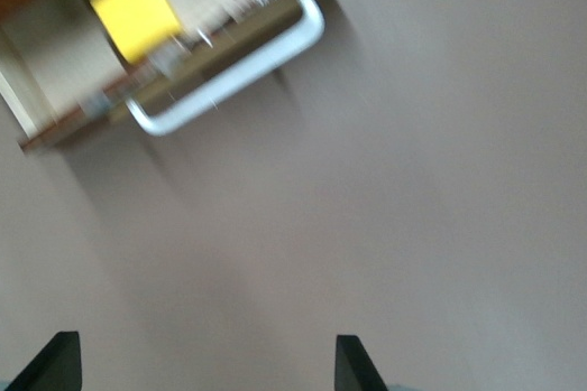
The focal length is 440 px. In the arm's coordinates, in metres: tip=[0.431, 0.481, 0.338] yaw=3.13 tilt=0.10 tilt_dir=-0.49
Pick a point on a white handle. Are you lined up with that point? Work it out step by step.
White handle: pixel (296, 39)
Spot straight below the gripper: (255, 218)
Offset right in the image ≈ 0.040 m
Offset up in the image ≈ 0.162 m
Image right, in the arm's axes = (cos(yaw), sin(yaw)) = (cos(3.13), sin(3.13)) = (-1.000, 0.012)
Image up, in the arm's axes = (-sin(yaw), cos(yaw)) = (-0.012, -1.000)
Move = offset right · image right + offset up · image up = 0.040 · (-1.000, 0.012) + 0.162 · (-0.012, -1.000) = (-0.042, -0.162) m
Target = tip + move = (0.431, 0.481) + (-0.042, -0.162) = (0.389, 0.319) m
Length of the move = √((-0.042)² + (-0.162)²) = 0.167 m
Lined up (within 0.02 m)? 0.167 ≥ 0.02, so no
